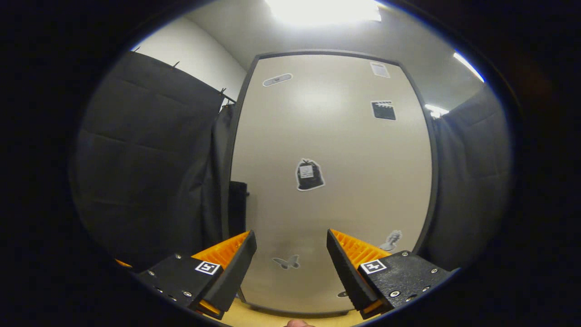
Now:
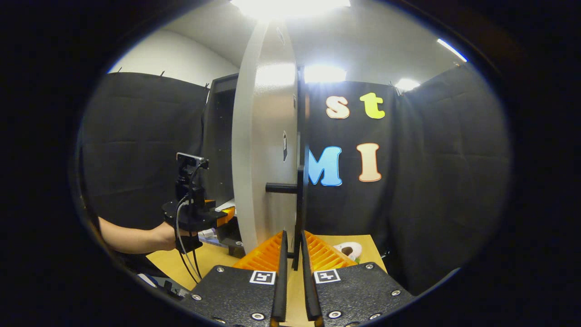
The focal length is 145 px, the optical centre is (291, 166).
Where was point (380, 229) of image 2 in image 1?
hidden
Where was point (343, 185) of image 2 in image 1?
hidden
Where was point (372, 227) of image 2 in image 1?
hidden
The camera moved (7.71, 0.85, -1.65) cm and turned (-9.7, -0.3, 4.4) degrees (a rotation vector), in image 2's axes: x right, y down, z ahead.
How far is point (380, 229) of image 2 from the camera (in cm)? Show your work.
Same point in image 1: hidden, so can't triangulate
Estimated depth: about 84.6 cm
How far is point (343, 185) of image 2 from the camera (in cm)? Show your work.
Same point in image 1: hidden, so can't triangulate
Estimated depth: about 93.1 cm
